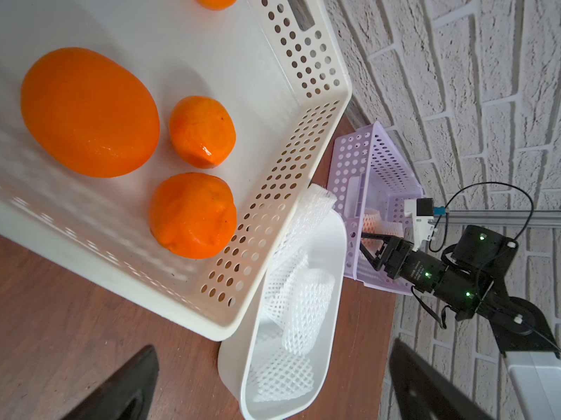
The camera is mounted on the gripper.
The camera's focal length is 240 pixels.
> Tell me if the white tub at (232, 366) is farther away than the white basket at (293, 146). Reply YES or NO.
NO
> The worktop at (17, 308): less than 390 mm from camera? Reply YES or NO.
YES
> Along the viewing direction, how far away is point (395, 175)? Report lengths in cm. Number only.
56.3
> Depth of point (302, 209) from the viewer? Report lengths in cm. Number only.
24.9
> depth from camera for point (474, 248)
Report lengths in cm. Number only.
37.1
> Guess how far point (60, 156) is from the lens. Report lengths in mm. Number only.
148
